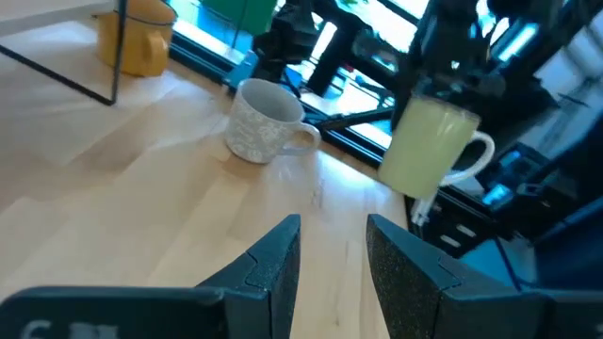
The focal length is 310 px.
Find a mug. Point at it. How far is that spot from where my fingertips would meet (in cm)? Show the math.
Where the fingertips would meet: pixel (332, 226), depth: about 11.0 cm
Mug: pixel (275, 125), depth: about 42.5 cm
Forward = object depth - fingertip depth = 42.5 - 11.0 = 31.5 cm
Right of the fingertips: about -4.9 cm
Down from the fingertips: about -8.5 cm
Straight-line distance = sqrt(forward^2 + right^2 + down^2) = sqrt(31.5^2 + (-4.9)^2 + (-8.5)^2) = 33.0 cm
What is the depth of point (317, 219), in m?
0.46
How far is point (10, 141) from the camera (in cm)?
32.3
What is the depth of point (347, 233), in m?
0.47
